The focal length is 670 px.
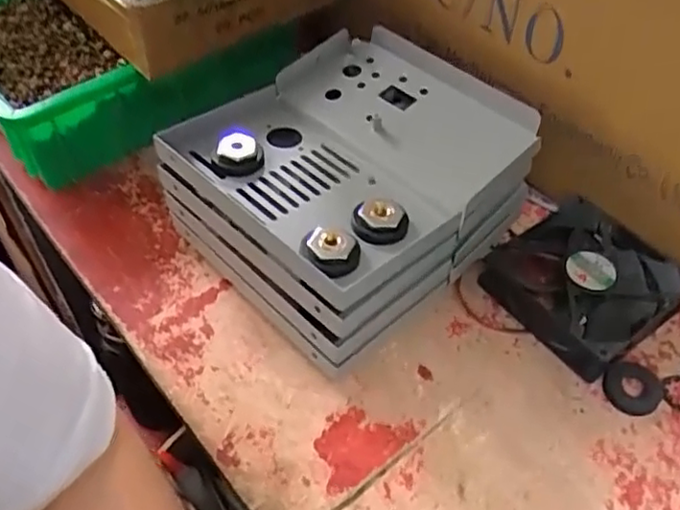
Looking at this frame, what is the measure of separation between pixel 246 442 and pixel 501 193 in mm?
191

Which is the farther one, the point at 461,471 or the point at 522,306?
the point at 522,306

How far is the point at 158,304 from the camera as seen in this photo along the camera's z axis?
40.8 cm

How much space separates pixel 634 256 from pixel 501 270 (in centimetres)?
8.6

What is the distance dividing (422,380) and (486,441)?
4.8cm

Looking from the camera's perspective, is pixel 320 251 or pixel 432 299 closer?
pixel 320 251

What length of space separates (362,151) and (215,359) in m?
0.148

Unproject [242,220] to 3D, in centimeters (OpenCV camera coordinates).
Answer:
(-5.1, -1.8, 34.4)

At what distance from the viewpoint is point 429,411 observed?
0.366 metres

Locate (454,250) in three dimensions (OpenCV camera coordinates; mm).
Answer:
(64, -2, 373)

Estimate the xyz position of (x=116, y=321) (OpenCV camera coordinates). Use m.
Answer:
(-0.135, 0.040, 0.402)

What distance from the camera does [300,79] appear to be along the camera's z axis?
42.6 centimetres

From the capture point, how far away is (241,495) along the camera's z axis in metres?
0.335

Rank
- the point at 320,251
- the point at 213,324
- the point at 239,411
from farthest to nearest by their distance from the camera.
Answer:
the point at 213,324 > the point at 239,411 > the point at 320,251

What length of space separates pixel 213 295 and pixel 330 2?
10.26 inches

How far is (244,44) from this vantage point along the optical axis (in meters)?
0.465

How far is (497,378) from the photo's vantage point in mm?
382

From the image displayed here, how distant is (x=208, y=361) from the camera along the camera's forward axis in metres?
0.381

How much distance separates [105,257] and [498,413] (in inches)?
10.43

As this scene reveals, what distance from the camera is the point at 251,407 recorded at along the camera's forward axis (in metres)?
0.364

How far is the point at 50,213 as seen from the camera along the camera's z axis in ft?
1.488

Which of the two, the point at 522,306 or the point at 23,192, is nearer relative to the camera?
the point at 522,306

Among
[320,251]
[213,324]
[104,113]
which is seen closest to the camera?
[320,251]
